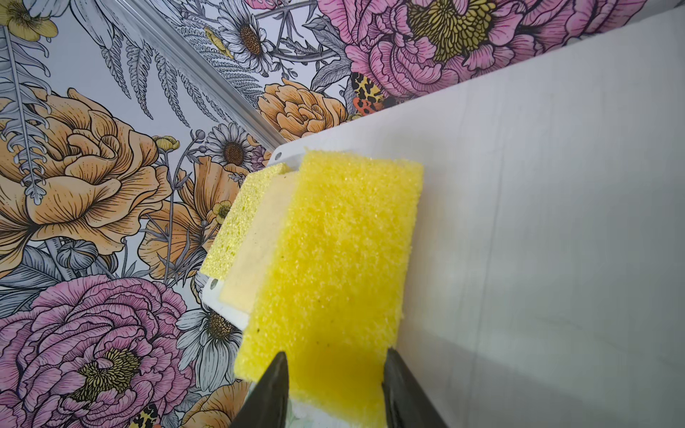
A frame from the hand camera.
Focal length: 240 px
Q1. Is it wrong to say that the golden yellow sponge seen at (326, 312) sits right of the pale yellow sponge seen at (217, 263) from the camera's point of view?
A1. No.

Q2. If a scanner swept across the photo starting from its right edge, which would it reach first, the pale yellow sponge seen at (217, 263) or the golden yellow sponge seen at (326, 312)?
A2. The golden yellow sponge.

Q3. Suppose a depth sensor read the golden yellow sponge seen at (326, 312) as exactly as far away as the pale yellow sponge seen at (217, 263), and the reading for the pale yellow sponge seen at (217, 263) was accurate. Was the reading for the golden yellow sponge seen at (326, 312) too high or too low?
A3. Too high.

